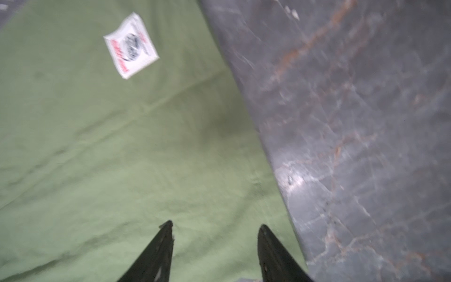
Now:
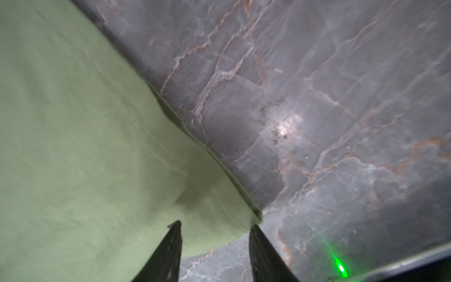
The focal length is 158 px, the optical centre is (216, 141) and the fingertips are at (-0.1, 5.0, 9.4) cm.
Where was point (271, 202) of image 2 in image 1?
[313, 258]
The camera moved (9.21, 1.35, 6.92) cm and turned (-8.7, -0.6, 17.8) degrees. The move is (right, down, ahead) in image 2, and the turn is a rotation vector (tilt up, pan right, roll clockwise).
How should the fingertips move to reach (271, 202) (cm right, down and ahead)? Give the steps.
Same point in image 1: (313, 258)
Lens distortion: small
Without the rotation = (313, 258) rotated by (8.7, 0.6, -17.8) degrees = (333, 194)
Parallax in x = 333 - 271 = 62 px
Pixels from centre = 333 - 216 = 117 px
Depth = (focal length × move right - pixels from centre × move ahead) / parallax = (158 × 9.21 - 117 × 6.92) / 62 = (1455.18 - 809.64) / 62 = 645.54 / 62 = 10.4 cm
Right of the camera ≈ 3.7 cm
Down from the camera ≈ 3.8 cm
Offset = (right, down, depth) - fingertips = (3.7, 3.8, 10.4) - (-0.1, 5.0, 9.4) = (3.8, -1.2, 1.0) cm
Would the fingertips close on that exact spot? maybe
